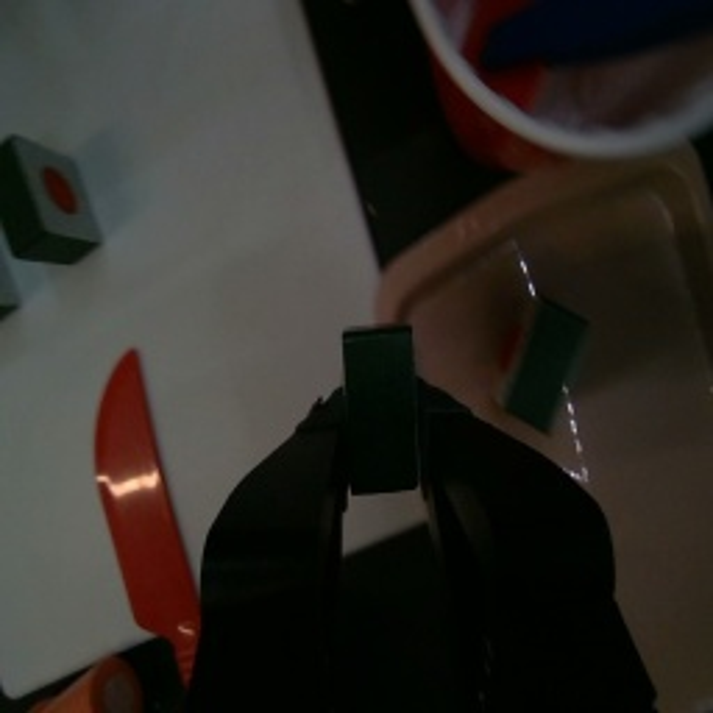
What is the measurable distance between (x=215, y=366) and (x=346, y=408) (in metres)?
0.118

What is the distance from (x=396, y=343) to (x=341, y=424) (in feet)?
0.086

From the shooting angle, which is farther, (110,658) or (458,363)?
(110,658)

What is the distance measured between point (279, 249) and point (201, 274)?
4.2cm

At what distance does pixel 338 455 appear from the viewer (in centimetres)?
10.2

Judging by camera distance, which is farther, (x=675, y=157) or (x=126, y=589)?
(x=126, y=589)

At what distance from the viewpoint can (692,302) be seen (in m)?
0.190

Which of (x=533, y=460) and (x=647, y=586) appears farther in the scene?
(x=647, y=586)

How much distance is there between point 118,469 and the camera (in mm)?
233

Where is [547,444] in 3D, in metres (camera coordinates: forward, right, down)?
(0.203, 0.088, 0.030)

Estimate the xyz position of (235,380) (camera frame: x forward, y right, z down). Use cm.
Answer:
(22.2, -6.3, 0.9)

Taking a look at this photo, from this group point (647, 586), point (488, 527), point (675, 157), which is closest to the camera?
point (488, 527)

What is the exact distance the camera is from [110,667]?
229 millimetres

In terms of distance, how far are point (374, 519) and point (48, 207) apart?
18.9 cm

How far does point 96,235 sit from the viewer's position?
0.224 m

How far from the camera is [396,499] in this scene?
21.4 cm

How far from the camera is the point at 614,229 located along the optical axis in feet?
0.635

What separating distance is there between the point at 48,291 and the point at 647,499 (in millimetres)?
313

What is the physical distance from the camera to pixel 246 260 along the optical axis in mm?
218

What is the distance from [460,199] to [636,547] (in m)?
0.146

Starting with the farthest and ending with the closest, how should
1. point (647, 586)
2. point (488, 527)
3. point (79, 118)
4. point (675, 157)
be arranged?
point (79, 118), point (647, 586), point (675, 157), point (488, 527)

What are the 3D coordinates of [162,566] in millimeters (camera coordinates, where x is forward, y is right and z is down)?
(233, -106, 84)

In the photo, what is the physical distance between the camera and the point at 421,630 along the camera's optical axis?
21.7cm
